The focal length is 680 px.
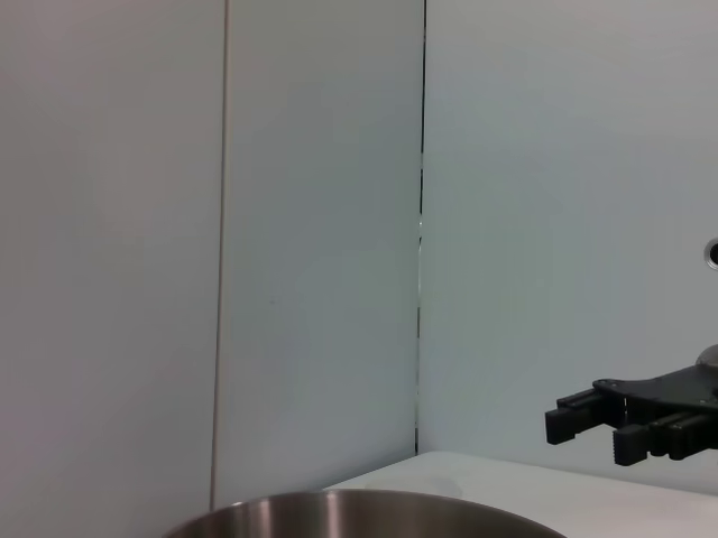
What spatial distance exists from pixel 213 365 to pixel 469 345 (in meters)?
0.40

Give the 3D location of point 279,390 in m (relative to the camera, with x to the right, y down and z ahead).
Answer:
(-0.074, 0.123, 0.707)

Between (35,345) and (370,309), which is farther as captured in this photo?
(370,309)

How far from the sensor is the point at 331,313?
30.76 inches

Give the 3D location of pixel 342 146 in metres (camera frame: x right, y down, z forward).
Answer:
(-0.010, -0.147, 0.797)

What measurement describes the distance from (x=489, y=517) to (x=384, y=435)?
48.9cm

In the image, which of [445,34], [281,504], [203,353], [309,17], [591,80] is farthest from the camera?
[445,34]

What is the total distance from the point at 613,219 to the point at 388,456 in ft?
1.33

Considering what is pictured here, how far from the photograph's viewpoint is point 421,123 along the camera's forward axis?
0.95 m

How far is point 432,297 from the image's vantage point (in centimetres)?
94.6

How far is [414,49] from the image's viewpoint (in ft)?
3.06

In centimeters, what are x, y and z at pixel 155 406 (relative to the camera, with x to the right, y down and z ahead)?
(-16.4, 11.3, 57.6)

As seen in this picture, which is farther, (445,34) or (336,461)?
(445,34)

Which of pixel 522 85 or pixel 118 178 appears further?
pixel 522 85

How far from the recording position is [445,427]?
3.049 feet

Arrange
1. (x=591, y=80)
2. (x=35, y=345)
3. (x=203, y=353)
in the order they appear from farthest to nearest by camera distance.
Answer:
(x=591, y=80)
(x=203, y=353)
(x=35, y=345)

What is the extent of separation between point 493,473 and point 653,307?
0.27 metres

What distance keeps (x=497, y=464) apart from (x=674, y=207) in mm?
375

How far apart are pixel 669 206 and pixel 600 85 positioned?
169mm

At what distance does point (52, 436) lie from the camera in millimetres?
502

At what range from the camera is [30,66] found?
47.9 centimetres

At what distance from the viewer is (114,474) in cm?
54.5

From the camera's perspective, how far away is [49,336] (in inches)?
19.57
